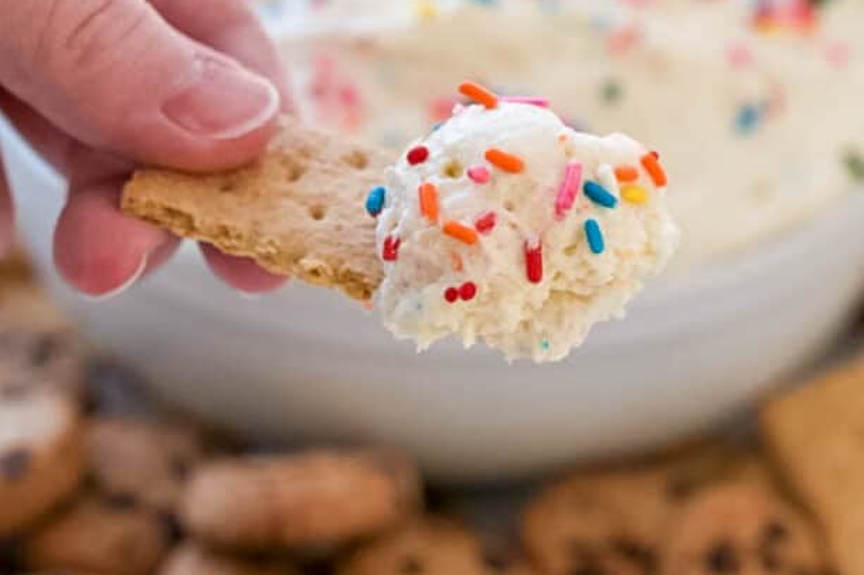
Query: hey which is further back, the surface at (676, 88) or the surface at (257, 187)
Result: surface at (676, 88)
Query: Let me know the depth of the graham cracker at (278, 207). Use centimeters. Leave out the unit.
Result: 31
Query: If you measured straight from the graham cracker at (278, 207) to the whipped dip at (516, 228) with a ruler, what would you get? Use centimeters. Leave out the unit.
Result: 3
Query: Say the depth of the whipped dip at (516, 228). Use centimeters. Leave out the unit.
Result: 29
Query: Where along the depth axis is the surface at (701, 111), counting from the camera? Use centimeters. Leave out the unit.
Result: 43
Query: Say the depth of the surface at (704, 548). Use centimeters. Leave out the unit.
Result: 42
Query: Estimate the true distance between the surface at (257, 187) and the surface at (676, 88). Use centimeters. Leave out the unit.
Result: 14
